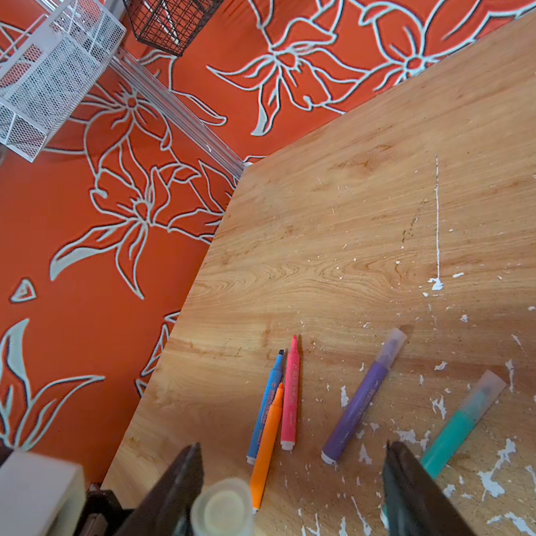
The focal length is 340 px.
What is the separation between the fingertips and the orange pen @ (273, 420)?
Close to 12.1 in.

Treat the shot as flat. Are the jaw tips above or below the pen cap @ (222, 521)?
In the shot, the jaw tips are above the pen cap @ (222, 521).

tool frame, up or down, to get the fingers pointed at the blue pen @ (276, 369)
To aim directly at the blue pen @ (276, 369), the end effector must shift, in its own frame, down.

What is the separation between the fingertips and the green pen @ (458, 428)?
Close to 8.2 in.

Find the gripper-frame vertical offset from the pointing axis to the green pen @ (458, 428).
For the arm to point straight at the green pen @ (458, 428), its up/down shift in the gripper frame is 4.9 in down.

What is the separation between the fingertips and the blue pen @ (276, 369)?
Close to 13.1 in.

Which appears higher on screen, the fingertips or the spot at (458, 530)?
The fingertips are higher in the image.

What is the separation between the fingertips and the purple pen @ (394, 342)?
Close to 9.9 in.

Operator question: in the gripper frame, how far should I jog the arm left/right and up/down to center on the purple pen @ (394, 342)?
You'd move 3.9 in right and 4.7 in down.

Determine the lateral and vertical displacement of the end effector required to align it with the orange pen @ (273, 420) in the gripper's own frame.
It's 0.8 in left and 9.0 in down in the gripper's frame.

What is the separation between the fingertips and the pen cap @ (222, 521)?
Close to 0.9 in.

